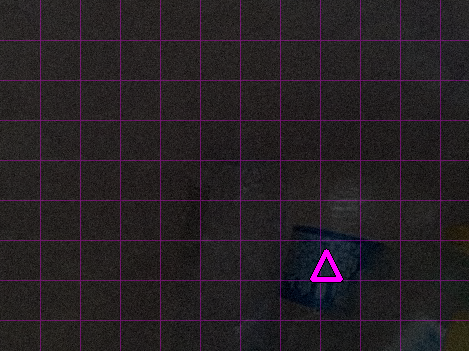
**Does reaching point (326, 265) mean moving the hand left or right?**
right

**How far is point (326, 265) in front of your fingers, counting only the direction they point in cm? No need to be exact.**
15

